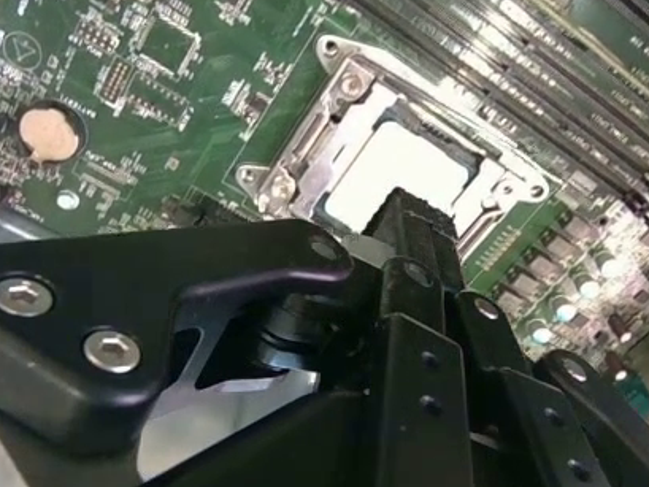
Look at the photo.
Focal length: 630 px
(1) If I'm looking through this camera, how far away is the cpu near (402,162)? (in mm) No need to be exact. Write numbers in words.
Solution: Two hundred twenty-eight millimetres
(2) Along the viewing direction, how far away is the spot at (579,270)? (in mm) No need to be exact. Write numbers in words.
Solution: Two hundred fifty-seven millimetres
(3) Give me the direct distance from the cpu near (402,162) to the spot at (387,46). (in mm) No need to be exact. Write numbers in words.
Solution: Forty millimetres
